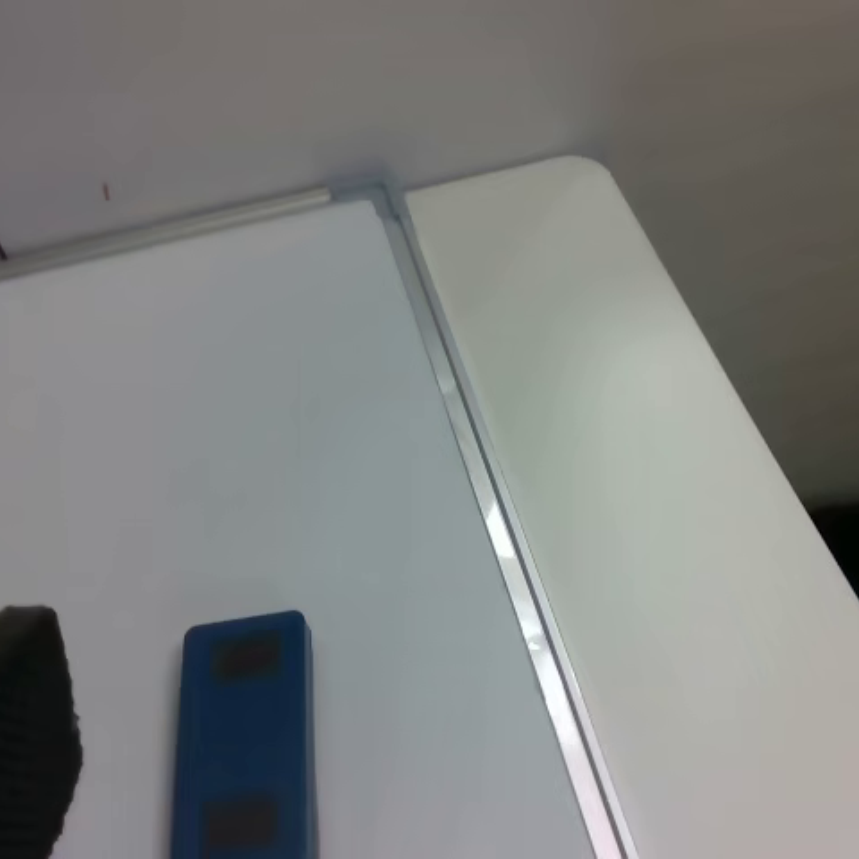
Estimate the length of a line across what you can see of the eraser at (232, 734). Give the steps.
True size ≈ 5.6 cm
Endpoints: (178, 734), (312, 734)
Size in the image = 312 - 178 = 134 px
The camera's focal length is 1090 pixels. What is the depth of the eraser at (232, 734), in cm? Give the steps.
Distance from the camera = focal length * true size / size in the image = 1090 * 5.6 / 134 = 45.6 cm
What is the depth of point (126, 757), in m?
0.468
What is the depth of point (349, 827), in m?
0.452
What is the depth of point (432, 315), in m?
0.656
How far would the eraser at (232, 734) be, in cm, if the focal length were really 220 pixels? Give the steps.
Distance from the camera = focal length * true size / size in the image = 220 * 5.6 / 134 = 9.2 cm
